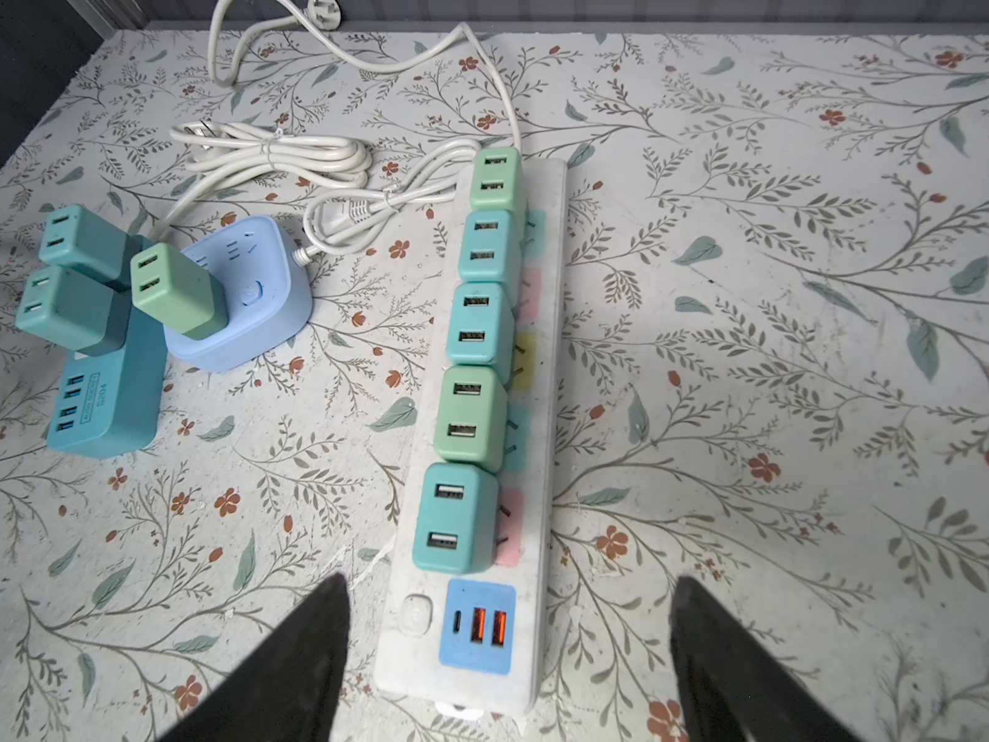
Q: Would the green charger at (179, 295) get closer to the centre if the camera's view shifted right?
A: no
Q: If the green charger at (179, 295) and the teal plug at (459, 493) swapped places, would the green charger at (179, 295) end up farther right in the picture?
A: yes
